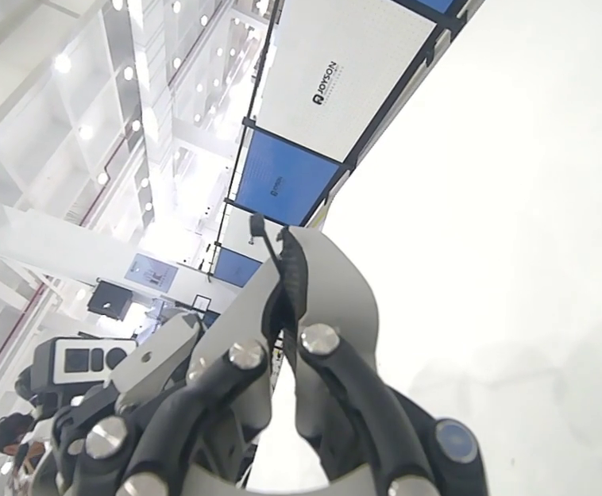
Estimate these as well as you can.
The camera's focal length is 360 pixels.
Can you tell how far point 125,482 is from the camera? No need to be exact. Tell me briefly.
Roughly 62 millimeters from the viewpoint.

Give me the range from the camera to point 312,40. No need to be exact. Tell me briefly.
I'd say 2067 millimeters.

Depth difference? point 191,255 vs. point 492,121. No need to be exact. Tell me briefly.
Roughly 5430 millimeters.

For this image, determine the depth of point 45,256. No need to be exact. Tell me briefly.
I'd say 3415 millimeters.

